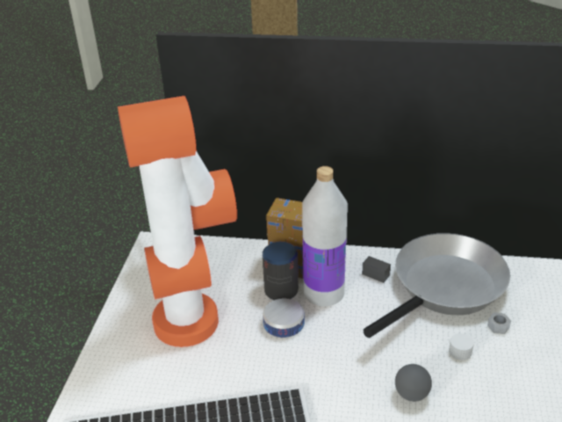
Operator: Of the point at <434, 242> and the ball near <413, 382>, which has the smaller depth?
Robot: ball near <413, 382>
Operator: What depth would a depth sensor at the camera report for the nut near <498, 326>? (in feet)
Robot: 4.6
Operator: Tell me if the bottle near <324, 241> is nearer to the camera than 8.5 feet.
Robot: Yes
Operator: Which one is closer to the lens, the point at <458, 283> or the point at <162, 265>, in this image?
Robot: point at <162, 265>
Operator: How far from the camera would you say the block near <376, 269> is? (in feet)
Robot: 5.0
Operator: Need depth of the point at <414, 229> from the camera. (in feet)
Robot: 6.6
